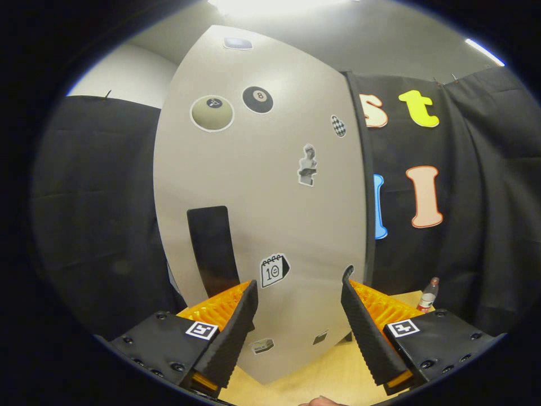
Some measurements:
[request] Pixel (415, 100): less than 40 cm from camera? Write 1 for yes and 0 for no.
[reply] 0
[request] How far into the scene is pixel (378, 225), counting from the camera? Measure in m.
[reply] Pixel (378, 225) is at a depth of 0.591 m.
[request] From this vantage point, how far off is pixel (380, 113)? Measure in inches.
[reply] Pixel (380, 113) has a depth from the camera of 22.3 in.
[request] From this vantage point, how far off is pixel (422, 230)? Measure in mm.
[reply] Pixel (422, 230) lies at roughly 528 mm from the camera.
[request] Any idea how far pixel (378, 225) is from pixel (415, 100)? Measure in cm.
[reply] A string stretched from pixel (378, 225) to pixel (415, 100) would measure 67.3 cm.
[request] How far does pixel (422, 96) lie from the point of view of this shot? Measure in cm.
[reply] Pixel (422, 96) is at a depth of 47.6 cm.
